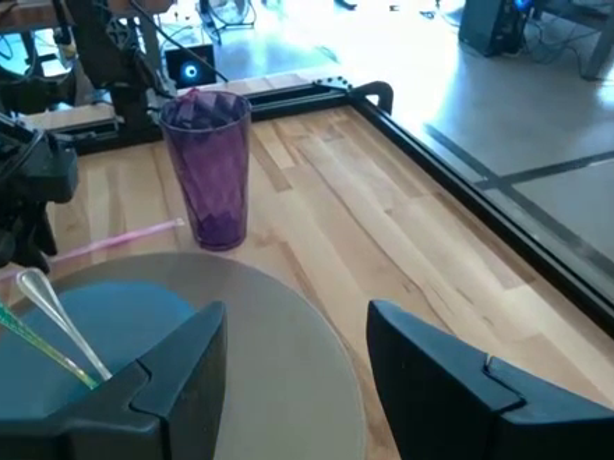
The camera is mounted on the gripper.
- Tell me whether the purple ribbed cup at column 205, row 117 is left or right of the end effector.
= left
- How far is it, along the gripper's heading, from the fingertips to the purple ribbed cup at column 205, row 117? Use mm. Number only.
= 391
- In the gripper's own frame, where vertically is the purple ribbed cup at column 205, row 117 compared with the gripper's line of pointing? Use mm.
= up by 16
